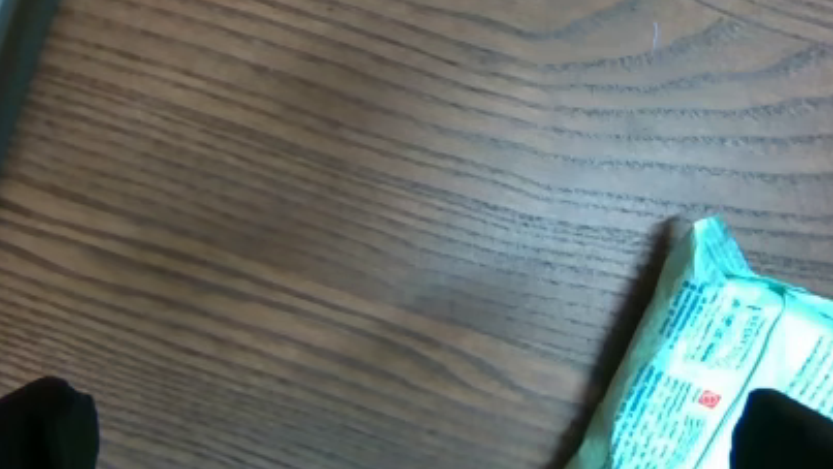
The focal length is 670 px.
### How far in the gripper's pointing direction does the teal packet near (738, 333) lie beyond the fingertips, in m? Number only.
0.076

### Give me the side offset to the teal packet near (738, 333), measured from the fingertips. Give it in m. Number only. Positive means right.
0.091

